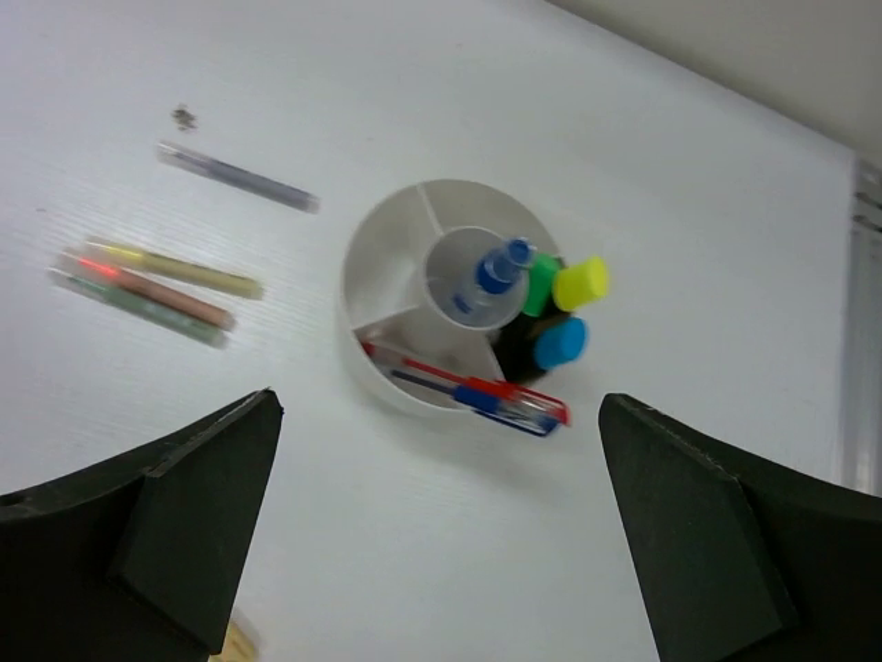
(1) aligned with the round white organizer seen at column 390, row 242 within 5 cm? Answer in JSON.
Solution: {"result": false}
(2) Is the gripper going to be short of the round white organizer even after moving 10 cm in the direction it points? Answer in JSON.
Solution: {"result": true}
